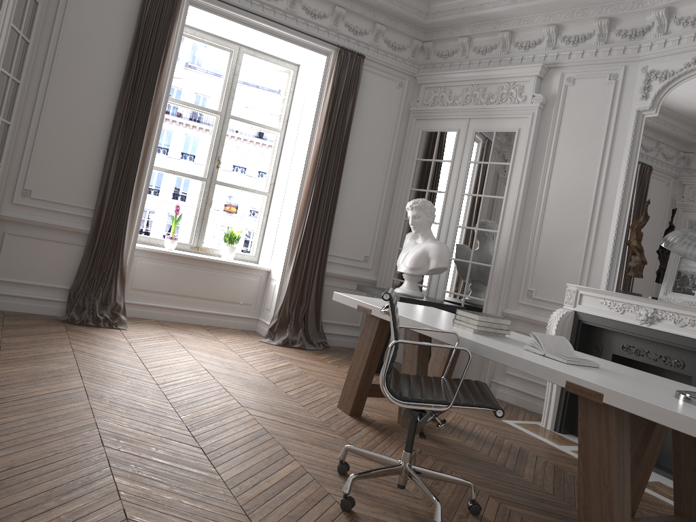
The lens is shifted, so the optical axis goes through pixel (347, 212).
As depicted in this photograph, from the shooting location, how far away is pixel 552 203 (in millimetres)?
5469

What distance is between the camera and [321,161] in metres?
6.24

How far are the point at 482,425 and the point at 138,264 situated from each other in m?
3.52

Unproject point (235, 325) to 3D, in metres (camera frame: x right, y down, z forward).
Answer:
(-1.19, 1.19, 6.34)

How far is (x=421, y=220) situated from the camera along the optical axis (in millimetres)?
5560

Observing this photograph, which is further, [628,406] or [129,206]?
[129,206]

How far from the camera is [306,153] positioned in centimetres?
629

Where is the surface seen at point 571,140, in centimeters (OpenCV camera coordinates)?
(203, -65, 545)

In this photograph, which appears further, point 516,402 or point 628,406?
point 516,402

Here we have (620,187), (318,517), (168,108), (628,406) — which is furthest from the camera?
(168,108)

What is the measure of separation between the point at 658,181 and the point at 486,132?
178 centimetres

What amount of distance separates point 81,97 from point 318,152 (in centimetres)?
228

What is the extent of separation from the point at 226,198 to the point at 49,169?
438cm

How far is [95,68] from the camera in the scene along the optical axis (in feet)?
17.3

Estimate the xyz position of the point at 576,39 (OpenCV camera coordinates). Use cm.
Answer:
(210, -160, 554)

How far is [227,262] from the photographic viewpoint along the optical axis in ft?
20.4

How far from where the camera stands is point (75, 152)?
5.22 m

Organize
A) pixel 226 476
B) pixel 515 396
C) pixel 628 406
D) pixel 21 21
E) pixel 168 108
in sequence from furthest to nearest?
pixel 168 108, pixel 515 396, pixel 21 21, pixel 226 476, pixel 628 406

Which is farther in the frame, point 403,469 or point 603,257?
point 603,257

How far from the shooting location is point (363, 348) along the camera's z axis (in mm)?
3946

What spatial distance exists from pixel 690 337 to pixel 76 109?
199 inches

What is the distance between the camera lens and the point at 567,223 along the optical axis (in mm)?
5339

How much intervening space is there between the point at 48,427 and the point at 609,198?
14.6 ft
